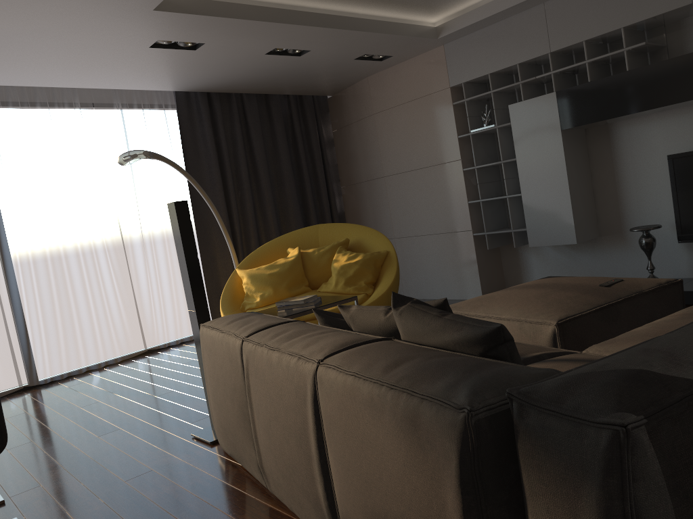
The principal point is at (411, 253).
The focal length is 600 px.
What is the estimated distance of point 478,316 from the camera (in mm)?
3382

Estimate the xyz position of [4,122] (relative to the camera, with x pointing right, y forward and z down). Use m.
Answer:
(-3.52, 5.14, -1.13)

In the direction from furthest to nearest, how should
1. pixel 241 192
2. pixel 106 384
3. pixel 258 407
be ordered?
1. pixel 241 192
2. pixel 106 384
3. pixel 258 407

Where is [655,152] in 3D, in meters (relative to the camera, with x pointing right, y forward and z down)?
(1.97, 4.80, -0.82)

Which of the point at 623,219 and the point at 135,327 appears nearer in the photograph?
the point at 623,219

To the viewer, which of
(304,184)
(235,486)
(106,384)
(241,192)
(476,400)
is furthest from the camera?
(304,184)

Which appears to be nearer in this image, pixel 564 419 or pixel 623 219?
pixel 564 419

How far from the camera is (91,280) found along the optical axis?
5.59 metres

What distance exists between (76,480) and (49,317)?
2.92 m

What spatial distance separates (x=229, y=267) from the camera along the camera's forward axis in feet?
20.4

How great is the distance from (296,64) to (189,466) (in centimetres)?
387

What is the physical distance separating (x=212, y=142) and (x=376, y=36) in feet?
7.15

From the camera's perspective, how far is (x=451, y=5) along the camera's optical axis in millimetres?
5154

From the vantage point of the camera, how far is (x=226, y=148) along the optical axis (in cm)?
628

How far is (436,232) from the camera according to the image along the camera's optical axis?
6194mm

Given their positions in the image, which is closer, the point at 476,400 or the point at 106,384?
the point at 476,400

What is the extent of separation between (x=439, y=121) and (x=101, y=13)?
3.14 metres

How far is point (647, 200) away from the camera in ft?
16.1

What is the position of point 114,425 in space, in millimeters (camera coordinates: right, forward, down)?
(-1856, 3706, 1071)

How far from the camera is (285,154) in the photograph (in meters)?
6.83

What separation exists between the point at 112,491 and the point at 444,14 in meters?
4.52

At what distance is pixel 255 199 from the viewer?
6.66 metres

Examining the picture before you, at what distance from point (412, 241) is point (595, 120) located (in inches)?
97.2
